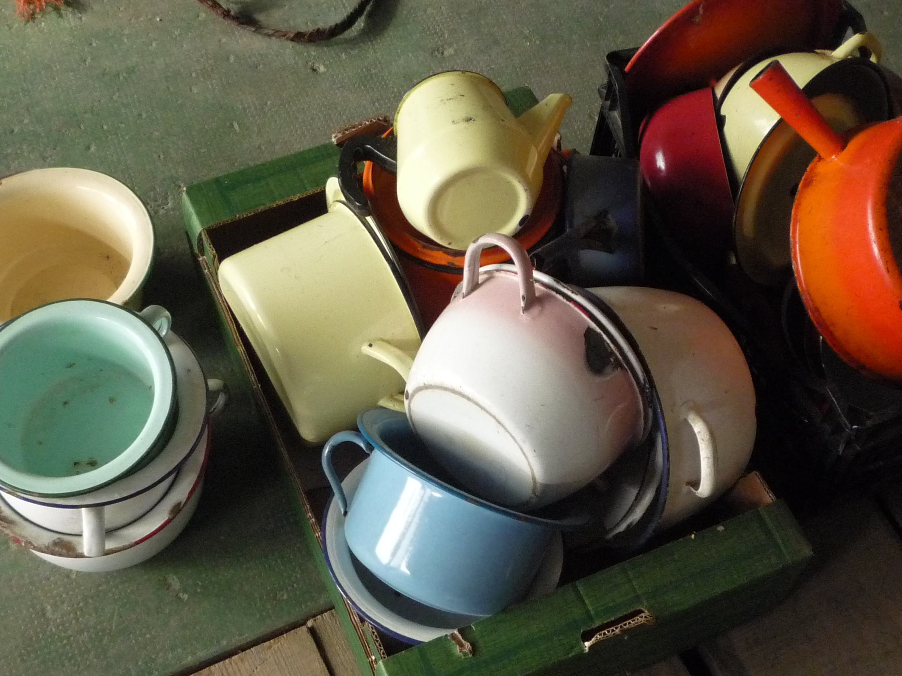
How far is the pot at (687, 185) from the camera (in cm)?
131.9
